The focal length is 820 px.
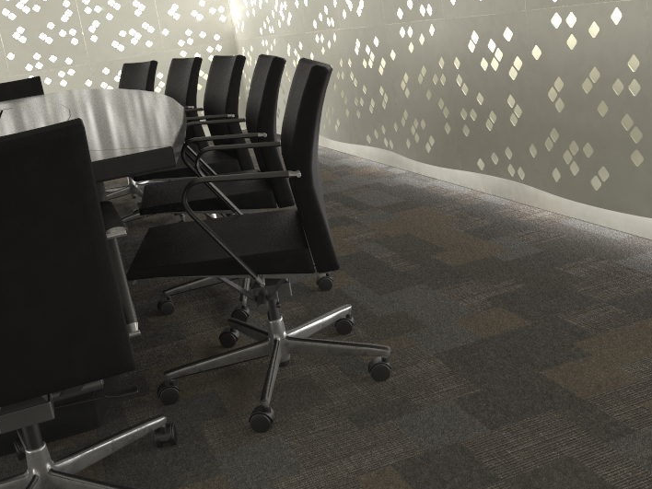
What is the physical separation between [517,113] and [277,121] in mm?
3043

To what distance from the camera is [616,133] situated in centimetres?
255

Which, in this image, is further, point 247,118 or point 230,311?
point 247,118

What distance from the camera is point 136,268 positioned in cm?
177

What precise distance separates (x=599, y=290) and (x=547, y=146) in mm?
901

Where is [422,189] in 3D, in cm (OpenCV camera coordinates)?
(45, -26, 380)

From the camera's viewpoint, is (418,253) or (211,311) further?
(418,253)

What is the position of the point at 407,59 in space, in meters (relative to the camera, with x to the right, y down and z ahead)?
(0.38, -0.87, 3.82)

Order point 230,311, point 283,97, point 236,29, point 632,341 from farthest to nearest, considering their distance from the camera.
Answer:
point 236,29 > point 283,97 > point 230,311 > point 632,341

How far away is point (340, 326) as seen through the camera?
2.24m

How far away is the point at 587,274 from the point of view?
242cm

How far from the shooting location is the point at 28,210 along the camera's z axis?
1293mm

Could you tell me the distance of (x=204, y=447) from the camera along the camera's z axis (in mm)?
1766

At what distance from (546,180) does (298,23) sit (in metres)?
2.59

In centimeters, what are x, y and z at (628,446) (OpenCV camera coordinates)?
(56, 37, 154)

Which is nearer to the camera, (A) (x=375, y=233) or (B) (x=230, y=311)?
(B) (x=230, y=311)

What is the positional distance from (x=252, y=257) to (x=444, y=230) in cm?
145

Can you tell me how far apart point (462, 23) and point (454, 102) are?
0.37 m

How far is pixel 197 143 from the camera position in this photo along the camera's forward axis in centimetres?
372

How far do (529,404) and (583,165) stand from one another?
1.24 meters

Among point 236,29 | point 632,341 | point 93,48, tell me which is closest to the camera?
point 632,341

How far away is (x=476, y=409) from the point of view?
175cm

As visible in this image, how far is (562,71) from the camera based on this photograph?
2.75 m
